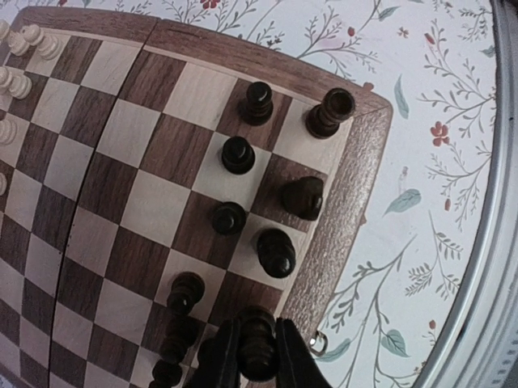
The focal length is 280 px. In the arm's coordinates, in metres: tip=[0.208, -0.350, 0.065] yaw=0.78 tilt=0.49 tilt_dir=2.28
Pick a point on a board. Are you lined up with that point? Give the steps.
Board: pixel (117, 178)
Spot straight below the gripper: (255, 298)
Error right in the image ≈ -0.070 m
Error up in the image ≈ 0.060 m
Image right, in the arm's axes = (cos(yaw), sin(yaw)) = (cos(0.78), sin(0.78)) = (0.711, 0.703)
Image up, in the arm's axes = (-sin(yaw), cos(yaw)) = (-0.703, 0.711)
Move = error right · image right + error up · image up = -0.070 · (0.711, 0.703) + 0.060 · (-0.703, 0.711) = (-0.092, -0.007) m
Target = tip + move = (0.208, -0.350) + (-0.092, -0.007) = (0.116, -0.357) m
Distance to move = √((-0.092)² + (-0.007)²) = 0.092 m
Lined up (within 0.02 m)? 0.092 ≥ 0.02, so no
